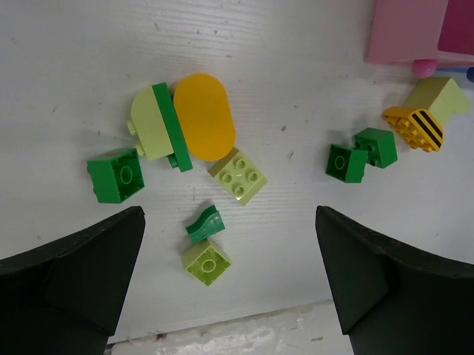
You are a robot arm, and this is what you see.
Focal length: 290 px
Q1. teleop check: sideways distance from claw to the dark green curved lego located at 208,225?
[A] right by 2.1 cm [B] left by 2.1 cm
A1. B

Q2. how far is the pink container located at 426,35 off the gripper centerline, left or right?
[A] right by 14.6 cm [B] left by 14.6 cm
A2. A

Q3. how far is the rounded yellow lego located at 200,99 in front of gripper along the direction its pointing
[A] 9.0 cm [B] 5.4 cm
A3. A

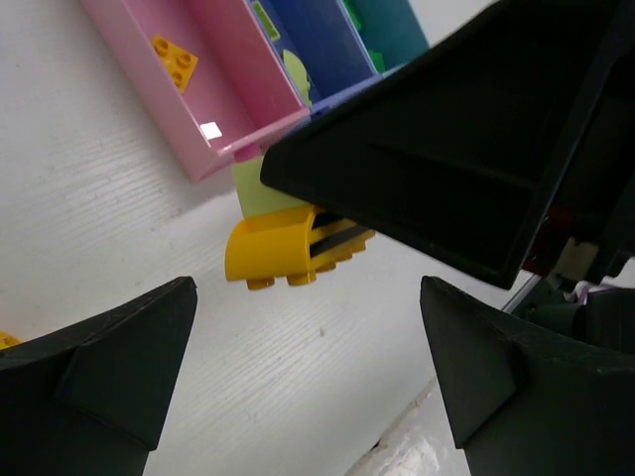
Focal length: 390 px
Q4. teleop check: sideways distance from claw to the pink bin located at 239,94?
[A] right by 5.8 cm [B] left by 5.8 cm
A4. B

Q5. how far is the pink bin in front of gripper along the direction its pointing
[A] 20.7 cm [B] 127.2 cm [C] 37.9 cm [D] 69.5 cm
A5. A

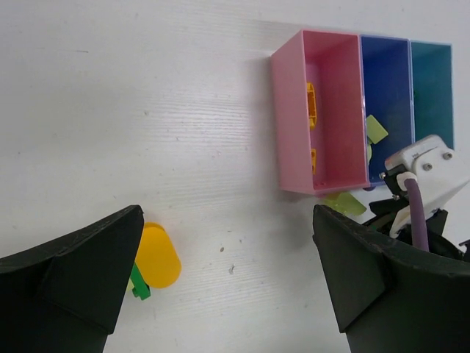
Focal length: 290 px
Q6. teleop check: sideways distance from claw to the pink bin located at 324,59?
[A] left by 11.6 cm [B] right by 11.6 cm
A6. B

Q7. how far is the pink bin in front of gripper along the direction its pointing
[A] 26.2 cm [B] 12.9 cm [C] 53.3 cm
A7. A

